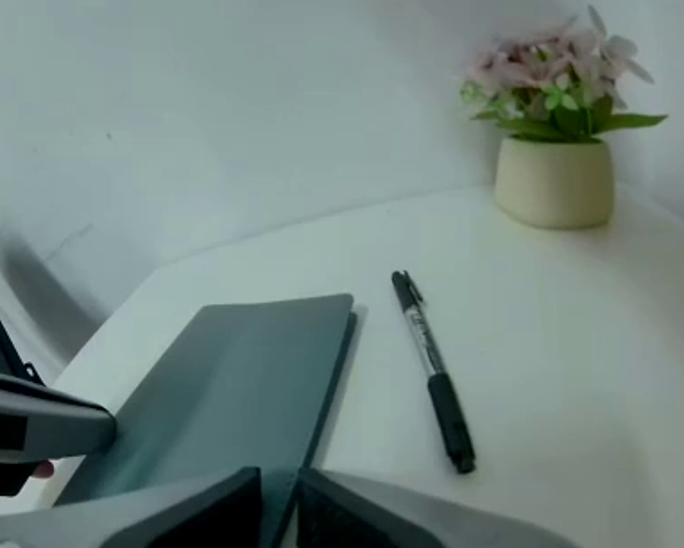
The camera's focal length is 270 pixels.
Estimate the camera's range to the notebook near (x=221, y=384). (Unit: cm) A rough figure will do. -> About 14 cm
Distance of point (x=419, y=436) from the lens? (Unit: cm) A rough figure will do. -> About 11 cm
Depth check: which is nearer the camera, point (x=31, y=296) or the white wall near (x=240, y=88)? -> The white wall near (x=240, y=88)
How far is point (x=136, y=208) from where the picture was taken? (Unit: cm) A rough figure will do. -> About 41 cm
Report the depth value at point (x=396, y=380). (Unit: cm) A rough figure will do. -> About 14 cm
For point (x=375, y=412) and point (x=54, y=307), which is farther from the camera? -> Point (x=54, y=307)
How far apart are point (x=31, y=296) and the white wall near (x=240, y=88) in real space, point to point? (Unit: cm) A rough figure will do. -> About 91 cm
